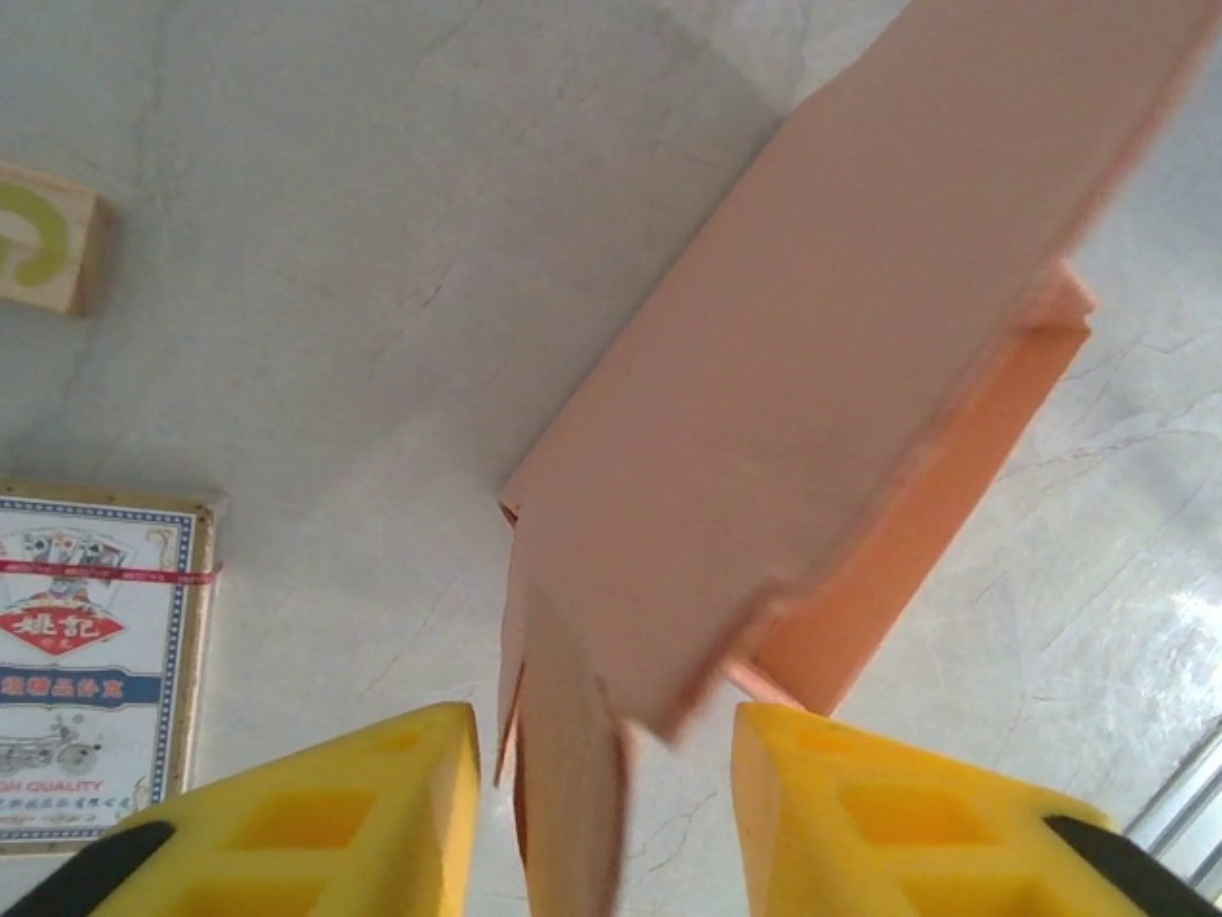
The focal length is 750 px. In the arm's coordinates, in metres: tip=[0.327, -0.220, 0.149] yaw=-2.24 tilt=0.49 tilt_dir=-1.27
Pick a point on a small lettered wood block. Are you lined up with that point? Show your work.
Small lettered wood block: pixel (52, 220)
Going straight down, the gripper lands at: (475, 560)
Offset right in the picture ≈ -0.095 m
Offset up in the picture ≈ 0.087 m
Picture right, in the arm's axes = (cos(yaw), sin(yaw)) = (cos(-2.24), sin(-2.24)) = (-0.620, -0.784)
Picture up, in the arm's axes = (-sin(yaw), cos(yaw)) = (0.784, -0.620)
Move = offset right * picture right + offset up * picture up = -0.095 * (-0.620, -0.784) + 0.087 * (0.784, -0.620) = (0.127, 0.021) m
Target = tip + move = (0.327, -0.220) + (0.127, 0.021) = (0.454, -0.199) m
Distance to move = sqrt(0.127^2 + 0.021^2) = 0.129 m
Lined up (within 0.02 m)? 0.129 >= 0.02, so no
